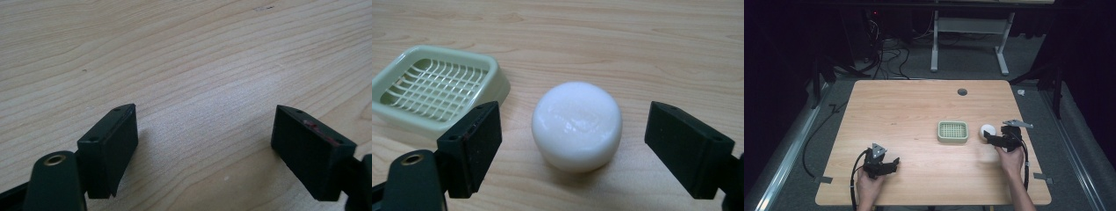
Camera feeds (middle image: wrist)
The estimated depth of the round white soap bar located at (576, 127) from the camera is 13 centimetres.
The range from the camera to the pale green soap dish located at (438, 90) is 19 centimetres.
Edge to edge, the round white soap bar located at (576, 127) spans 6 centimetres.
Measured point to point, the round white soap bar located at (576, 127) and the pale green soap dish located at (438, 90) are 15 centimetres apart.
